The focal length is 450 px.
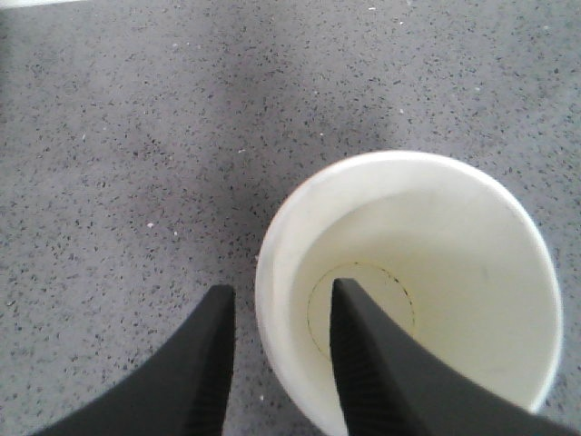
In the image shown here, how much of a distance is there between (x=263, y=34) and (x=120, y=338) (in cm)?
22.7

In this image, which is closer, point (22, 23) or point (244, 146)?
point (244, 146)

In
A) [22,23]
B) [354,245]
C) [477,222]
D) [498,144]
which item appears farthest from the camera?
[22,23]

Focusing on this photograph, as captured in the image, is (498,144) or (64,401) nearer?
(64,401)

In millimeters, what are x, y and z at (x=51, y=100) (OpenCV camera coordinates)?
(-161, -72, 322)

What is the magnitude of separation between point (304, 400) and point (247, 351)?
0.134 metres

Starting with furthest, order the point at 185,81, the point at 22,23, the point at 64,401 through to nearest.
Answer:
the point at 22,23 → the point at 185,81 → the point at 64,401

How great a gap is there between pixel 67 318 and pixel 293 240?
17.9 cm

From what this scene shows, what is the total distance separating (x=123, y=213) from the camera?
28.8 centimetres

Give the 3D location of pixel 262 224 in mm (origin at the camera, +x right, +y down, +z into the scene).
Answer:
(-9, 15, 278)

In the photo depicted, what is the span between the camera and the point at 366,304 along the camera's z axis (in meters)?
0.102

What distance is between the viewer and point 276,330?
0.138 m

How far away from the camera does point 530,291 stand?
141mm

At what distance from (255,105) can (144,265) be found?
0.128 meters

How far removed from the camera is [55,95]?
12.72 inches

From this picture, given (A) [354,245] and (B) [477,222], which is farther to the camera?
(A) [354,245]

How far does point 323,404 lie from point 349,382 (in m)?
0.033

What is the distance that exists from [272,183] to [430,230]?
133 millimetres

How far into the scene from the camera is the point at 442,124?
291mm

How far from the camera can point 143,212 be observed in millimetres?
287

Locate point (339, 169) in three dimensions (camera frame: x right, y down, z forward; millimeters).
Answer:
(20, -10, 147)

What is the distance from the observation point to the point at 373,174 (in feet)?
0.498

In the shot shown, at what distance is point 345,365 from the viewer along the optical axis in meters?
0.104
